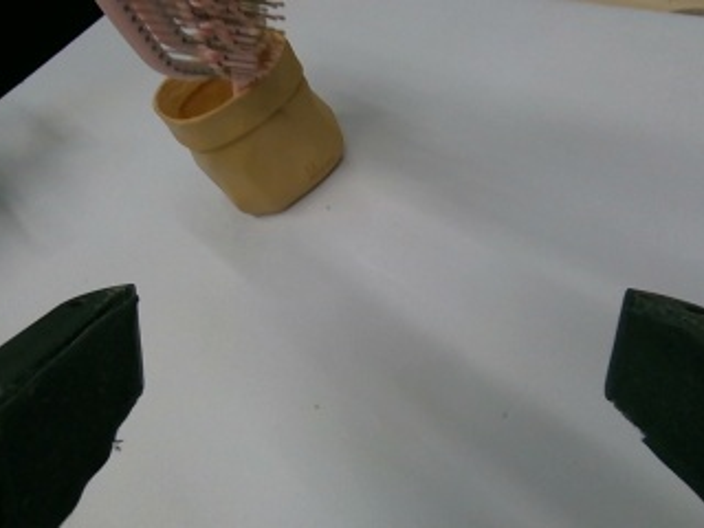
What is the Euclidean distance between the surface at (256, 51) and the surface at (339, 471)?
approx. 18.6 cm
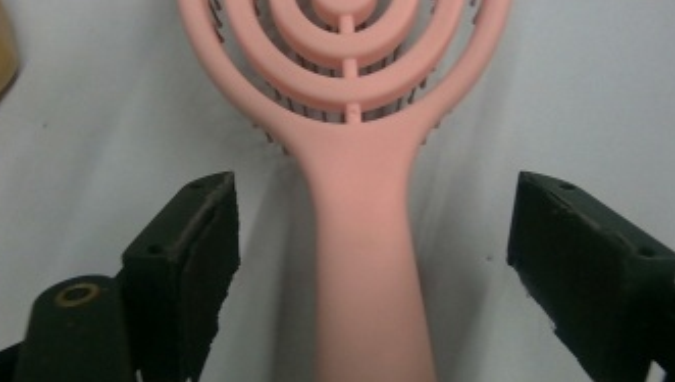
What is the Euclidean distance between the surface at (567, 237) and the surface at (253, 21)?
approx. 7.6 cm
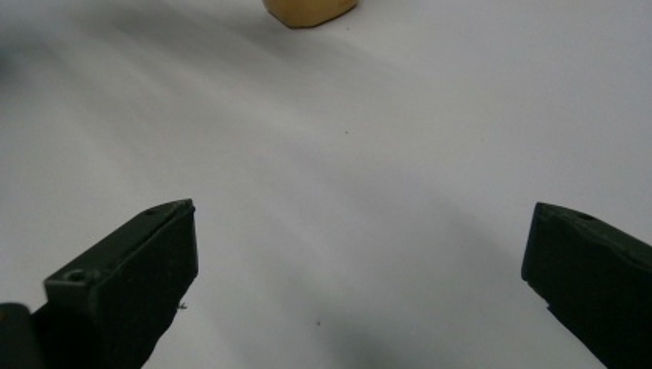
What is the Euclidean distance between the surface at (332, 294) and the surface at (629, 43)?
approx. 25.7 cm
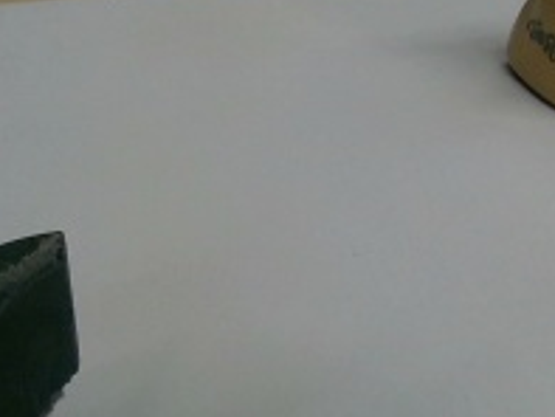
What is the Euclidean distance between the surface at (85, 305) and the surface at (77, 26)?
approx. 20.0 cm
